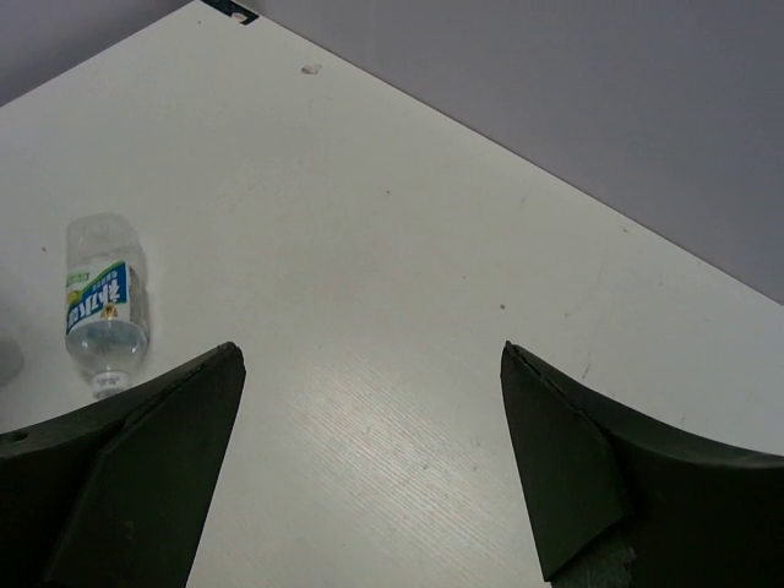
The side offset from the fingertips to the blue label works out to 271 millimetres to the left.
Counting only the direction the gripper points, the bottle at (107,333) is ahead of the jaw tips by 170 millimetres.
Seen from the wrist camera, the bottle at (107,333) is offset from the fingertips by 258 millimetres to the left.
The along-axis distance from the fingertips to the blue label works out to 202 millimetres.
